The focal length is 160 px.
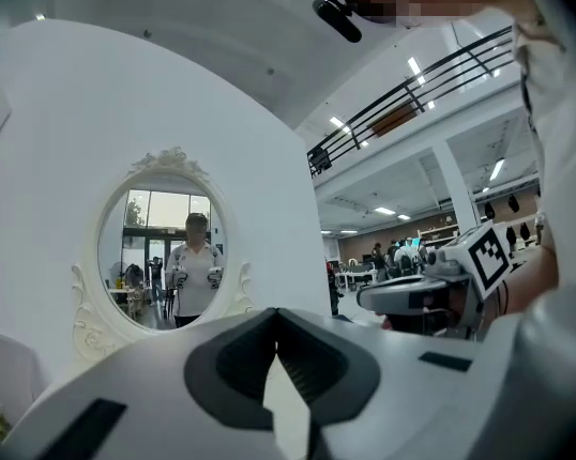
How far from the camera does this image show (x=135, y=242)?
40.7 cm

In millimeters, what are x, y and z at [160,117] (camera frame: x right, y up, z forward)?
(-527, 479, 471)

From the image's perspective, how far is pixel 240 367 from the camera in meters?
0.064

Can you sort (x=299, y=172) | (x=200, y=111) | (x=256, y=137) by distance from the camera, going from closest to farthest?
1. (x=200, y=111)
2. (x=256, y=137)
3. (x=299, y=172)

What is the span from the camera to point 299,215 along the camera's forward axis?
2.882ft

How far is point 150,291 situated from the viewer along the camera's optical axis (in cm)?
40.9

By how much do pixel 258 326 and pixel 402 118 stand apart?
3325 mm

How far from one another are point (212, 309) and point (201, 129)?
743 millimetres

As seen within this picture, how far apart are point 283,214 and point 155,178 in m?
0.572

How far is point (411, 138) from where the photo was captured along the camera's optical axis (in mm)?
1861

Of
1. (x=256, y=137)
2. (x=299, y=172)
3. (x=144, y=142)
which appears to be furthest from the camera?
(x=299, y=172)

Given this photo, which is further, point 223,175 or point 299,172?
point 299,172

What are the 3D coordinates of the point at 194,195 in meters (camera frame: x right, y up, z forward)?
(-0.356, 0.134, 0.549)

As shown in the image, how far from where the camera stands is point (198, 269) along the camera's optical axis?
526mm

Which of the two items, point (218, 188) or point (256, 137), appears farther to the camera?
point (256, 137)

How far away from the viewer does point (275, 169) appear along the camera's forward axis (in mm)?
825

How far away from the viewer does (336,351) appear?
0.057 m

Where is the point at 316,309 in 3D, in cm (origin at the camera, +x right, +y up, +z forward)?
(16.0, -43.8, 83.9)

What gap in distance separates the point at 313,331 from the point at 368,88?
12.326ft

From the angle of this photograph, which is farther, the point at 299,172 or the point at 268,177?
the point at 299,172

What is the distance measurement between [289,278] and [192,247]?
1.477 ft

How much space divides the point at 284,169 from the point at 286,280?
59.3 cm

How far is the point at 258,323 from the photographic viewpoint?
0.270 feet
